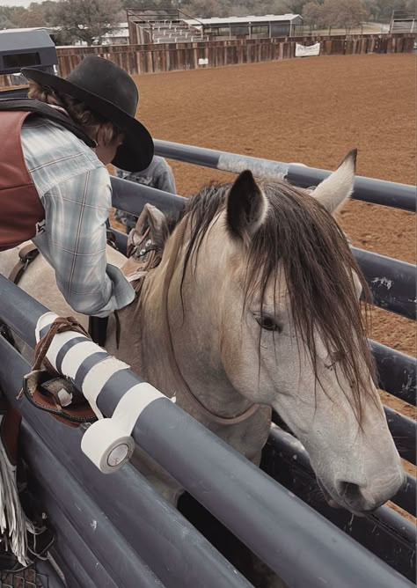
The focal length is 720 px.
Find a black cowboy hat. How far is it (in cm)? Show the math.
Pixel: (106, 103)
Endpoints: (32, 68), (152, 156)
Apparent size = √((152 - 32)² + (156 - 68)²) = 149 px
Real size ≈ 36.0 cm
Depth = focal length · real size / apparent size = 720 · 36.0 / 149 = 174.0 cm
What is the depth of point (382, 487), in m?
1.297
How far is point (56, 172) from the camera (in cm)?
144.1
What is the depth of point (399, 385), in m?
1.930
